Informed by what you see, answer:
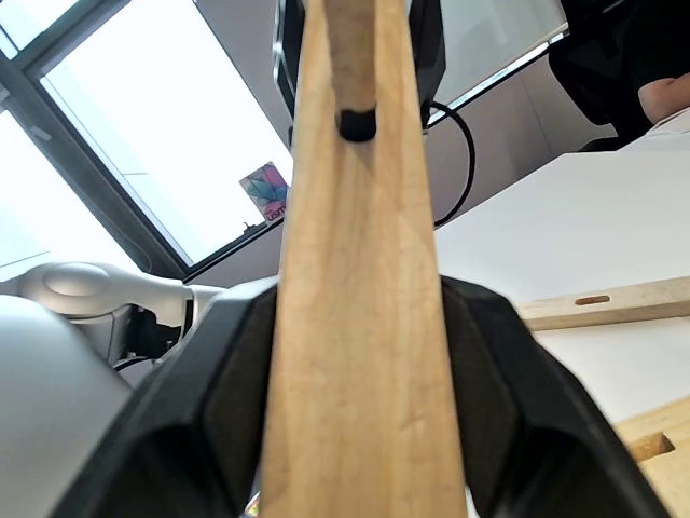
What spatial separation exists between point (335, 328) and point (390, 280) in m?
0.02

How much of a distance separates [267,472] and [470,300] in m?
0.06

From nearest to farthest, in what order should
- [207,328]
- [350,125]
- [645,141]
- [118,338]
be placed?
[207,328] → [350,125] → [118,338] → [645,141]

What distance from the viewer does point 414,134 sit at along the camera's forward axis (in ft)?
0.32

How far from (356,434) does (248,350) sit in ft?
0.09

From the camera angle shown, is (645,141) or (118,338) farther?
(645,141)

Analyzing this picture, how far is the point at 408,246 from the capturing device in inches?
3.28

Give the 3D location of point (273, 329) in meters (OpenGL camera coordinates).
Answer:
(-0.018, -0.013, -0.078)

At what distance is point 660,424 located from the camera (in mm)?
236

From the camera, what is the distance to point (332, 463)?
6.5 centimetres

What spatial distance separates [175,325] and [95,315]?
5.8 centimetres

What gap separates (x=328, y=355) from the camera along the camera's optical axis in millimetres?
73

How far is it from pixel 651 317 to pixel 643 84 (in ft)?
2.62

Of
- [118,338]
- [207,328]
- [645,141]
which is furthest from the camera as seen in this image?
[645,141]

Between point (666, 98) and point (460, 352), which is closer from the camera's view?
point (460, 352)

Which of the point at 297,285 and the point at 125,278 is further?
the point at 125,278

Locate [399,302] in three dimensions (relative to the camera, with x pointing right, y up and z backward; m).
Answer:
(0.012, -0.007, -0.077)

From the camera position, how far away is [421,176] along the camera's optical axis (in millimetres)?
92

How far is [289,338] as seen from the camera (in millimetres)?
75

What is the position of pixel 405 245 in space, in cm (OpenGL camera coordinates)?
(1.4, 0.7, -8.3)

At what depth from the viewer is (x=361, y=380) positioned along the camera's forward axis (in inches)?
2.77

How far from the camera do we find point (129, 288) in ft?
0.91

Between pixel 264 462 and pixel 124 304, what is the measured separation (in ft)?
0.88
